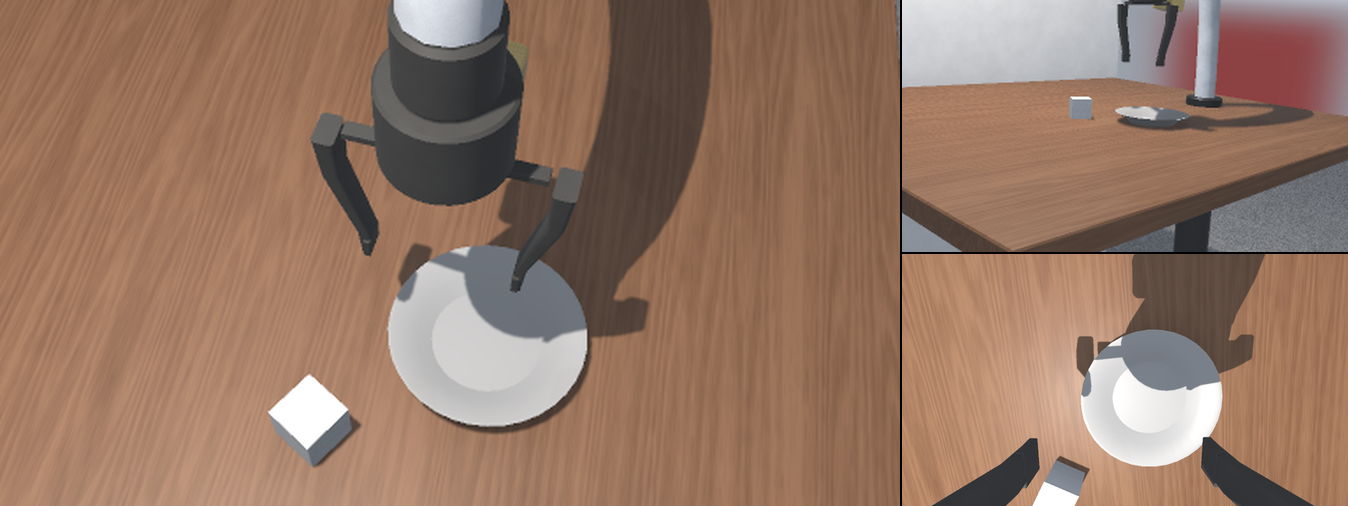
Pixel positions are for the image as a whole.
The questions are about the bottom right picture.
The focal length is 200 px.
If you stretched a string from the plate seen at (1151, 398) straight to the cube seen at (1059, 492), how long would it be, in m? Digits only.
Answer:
0.13
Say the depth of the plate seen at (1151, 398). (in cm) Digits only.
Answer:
22
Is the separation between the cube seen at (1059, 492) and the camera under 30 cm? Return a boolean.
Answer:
true
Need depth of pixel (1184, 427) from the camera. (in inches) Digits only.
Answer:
9
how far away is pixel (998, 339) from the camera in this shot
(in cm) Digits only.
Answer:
21
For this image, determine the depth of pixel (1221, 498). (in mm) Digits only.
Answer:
247
